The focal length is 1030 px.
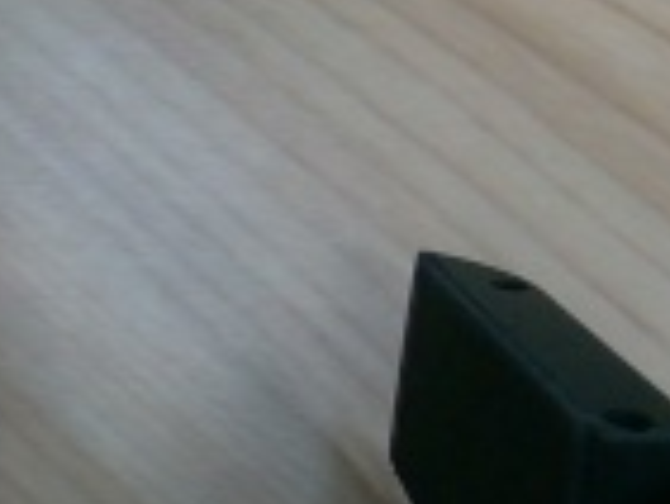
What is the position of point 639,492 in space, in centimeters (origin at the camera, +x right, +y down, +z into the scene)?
(2.0, 1.6, 7.5)

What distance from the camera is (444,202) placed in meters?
0.139

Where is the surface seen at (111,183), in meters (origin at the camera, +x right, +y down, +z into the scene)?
(-0.028, -0.009, 0.130)

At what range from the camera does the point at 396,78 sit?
14.7cm

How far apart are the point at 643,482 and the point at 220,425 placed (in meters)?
0.054

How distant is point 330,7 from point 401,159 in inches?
1.05

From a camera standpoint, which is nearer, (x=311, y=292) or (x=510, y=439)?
(x=510, y=439)

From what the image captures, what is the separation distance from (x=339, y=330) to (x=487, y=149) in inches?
1.36

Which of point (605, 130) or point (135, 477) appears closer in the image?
point (135, 477)

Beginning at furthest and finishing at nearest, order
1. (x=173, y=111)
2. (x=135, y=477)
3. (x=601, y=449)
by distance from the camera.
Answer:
(x=173, y=111), (x=135, y=477), (x=601, y=449)

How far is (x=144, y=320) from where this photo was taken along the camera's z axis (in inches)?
4.79

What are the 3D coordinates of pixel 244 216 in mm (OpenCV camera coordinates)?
(-12, -4, 132)

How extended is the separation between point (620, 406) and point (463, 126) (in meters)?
0.074

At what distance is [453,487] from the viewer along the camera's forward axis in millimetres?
90

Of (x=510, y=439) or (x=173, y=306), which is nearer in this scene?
(x=510, y=439)

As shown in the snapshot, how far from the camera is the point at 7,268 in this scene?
0.397 ft

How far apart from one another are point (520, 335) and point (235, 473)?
0.141ft

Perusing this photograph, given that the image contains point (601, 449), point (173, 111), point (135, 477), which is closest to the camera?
point (601, 449)

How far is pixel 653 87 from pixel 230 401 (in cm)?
7.6

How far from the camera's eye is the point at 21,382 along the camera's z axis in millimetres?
114

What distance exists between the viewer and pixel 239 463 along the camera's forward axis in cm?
11.6

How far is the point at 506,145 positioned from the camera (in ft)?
0.477

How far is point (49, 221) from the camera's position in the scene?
0.411ft
